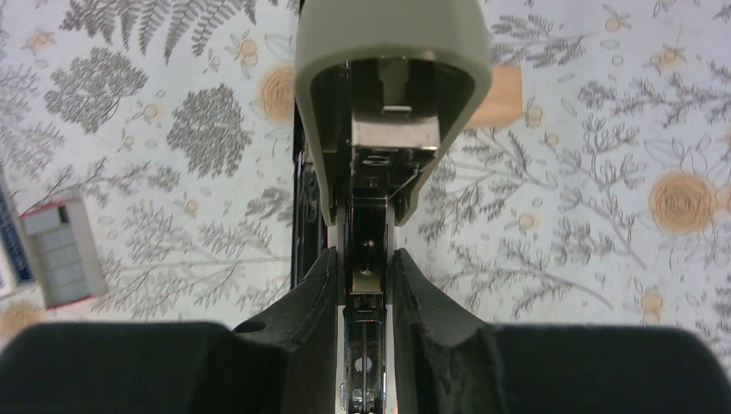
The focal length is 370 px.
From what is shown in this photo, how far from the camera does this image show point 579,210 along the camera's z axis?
23.7cm

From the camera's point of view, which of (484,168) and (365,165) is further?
(484,168)

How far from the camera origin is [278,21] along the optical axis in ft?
0.818

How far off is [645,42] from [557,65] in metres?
0.056

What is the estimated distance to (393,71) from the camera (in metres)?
0.072

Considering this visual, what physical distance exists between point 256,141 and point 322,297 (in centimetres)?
18.2

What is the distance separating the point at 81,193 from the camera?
0.854ft

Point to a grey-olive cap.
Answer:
[392,52]

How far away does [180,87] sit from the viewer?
25.5 centimetres

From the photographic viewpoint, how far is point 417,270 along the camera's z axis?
0.117 meters

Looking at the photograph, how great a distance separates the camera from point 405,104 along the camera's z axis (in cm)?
7.4

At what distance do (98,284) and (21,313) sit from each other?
0.068 meters

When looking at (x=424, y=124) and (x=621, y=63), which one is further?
(x=621, y=63)

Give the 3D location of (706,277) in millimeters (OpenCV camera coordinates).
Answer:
(212, 42, 232)

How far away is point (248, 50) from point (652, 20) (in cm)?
26.2

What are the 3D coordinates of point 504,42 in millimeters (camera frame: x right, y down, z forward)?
(88, -109, 239)

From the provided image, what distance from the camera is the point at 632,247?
0.771 ft

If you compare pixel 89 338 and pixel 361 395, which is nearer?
pixel 89 338
